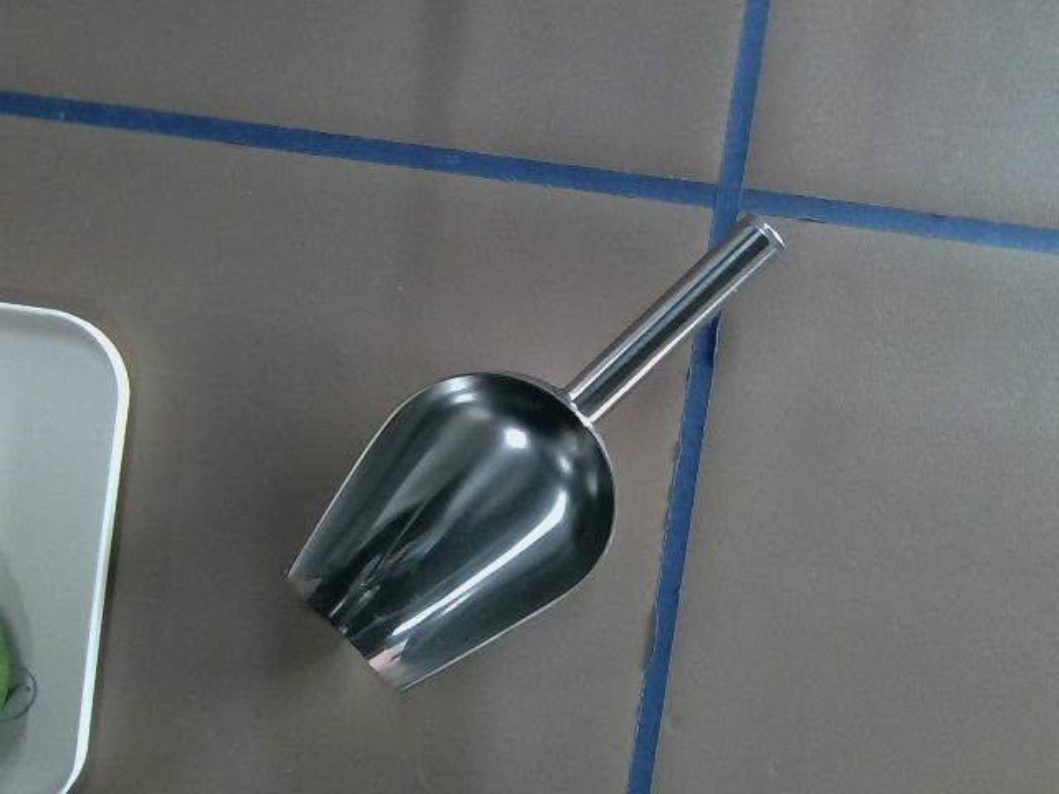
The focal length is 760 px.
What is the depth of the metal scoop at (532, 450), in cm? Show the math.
Real size ≈ 23.3 cm
Opposite edges: (348, 635), (762, 221)
Size in the image = √((762 - 348)² + (635 - 221)²) = 585 px
Distance = focal length · real size / size in the image = 760 · 23.3 / 585 = 30.3 cm
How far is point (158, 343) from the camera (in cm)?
33.3
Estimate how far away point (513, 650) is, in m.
0.337
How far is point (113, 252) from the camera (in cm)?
33.2
